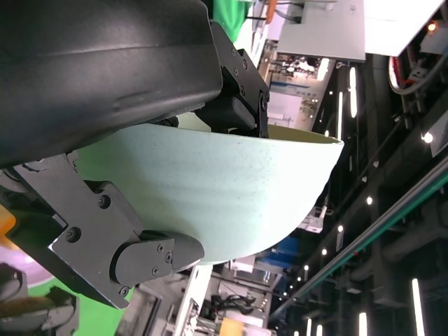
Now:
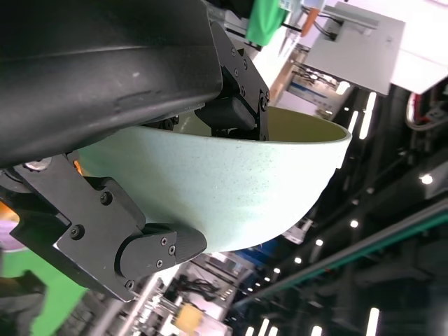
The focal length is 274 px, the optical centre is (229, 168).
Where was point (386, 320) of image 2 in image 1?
[429, 288]
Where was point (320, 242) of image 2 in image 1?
[341, 228]
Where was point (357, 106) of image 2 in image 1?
[341, 87]
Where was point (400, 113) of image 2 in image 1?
[384, 82]
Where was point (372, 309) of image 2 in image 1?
[413, 280]
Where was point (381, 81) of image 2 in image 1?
[355, 48]
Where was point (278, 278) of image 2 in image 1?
[310, 275]
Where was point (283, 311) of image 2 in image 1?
[324, 307]
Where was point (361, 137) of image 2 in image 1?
[352, 115]
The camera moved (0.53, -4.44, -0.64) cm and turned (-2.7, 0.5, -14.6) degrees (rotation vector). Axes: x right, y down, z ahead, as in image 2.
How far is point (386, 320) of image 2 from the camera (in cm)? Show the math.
In image 1: (429, 288)
Lens distortion: small
Without the rotation = (429, 288) rotated by (2.7, -0.5, 14.6) degrees = (387, 317)
Parallax in y = 317 - 320 = -3 px, too small to triangulate
Depth by eye ~ 397.3 cm
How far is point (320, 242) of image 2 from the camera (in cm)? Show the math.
In image 1: (341, 228)
Lens distortion: small
Without the rotation = (341, 228) rotated by (2.7, -0.5, 14.6) degrees = (320, 240)
Parallax in y = 240 - 242 = -2 px, too small to triangulate
Depth by eye ~ 588.2 cm
